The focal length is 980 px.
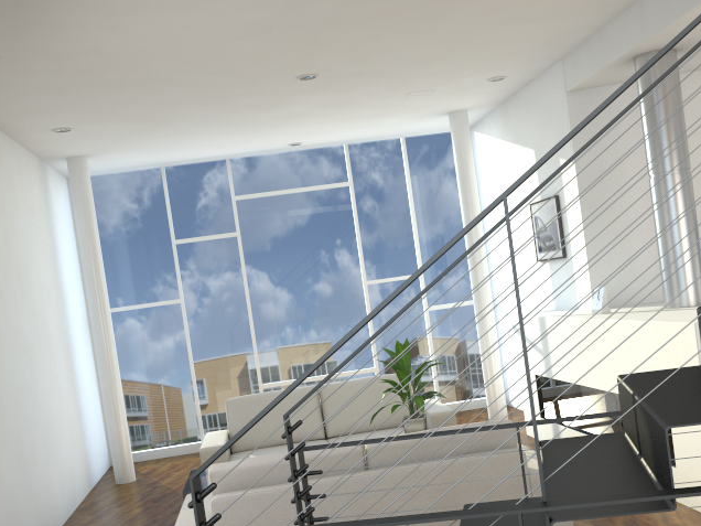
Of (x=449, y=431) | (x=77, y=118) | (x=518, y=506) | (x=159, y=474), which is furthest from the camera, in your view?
(x=159, y=474)

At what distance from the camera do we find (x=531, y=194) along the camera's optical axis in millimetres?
2805

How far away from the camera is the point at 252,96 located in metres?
5.94

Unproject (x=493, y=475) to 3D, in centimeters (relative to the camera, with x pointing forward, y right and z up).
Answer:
(389, 58, -86)

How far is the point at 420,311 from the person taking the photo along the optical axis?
846 cm

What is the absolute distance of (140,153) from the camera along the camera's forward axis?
24.4 ft

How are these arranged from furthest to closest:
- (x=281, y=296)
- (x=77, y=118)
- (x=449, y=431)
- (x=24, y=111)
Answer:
(x=281, y=296)
(x=77, y=118)
(x=24, y=111)
(x=449, y=431)

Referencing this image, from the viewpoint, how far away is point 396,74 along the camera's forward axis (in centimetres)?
589

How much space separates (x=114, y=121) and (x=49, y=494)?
2.29 metres

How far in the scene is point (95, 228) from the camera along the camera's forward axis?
7.17 m

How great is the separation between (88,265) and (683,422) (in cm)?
580

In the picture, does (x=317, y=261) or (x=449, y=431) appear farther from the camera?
(x=317, y=261)

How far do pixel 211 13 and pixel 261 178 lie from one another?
4.19 meters

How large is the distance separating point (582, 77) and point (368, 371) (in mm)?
3457

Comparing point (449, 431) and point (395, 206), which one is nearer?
point (449, 431)

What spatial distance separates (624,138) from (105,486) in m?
4.34

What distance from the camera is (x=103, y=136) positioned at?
6.53 meters

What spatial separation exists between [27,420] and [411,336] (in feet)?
12.6

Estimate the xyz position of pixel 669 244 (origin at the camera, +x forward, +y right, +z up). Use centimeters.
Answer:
(519, 169, 10)

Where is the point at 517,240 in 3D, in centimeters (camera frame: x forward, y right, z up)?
(750, 128, 17)

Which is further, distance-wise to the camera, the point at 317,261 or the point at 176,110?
the point at 317,261

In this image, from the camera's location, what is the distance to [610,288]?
6.06 metres

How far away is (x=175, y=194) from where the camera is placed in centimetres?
826
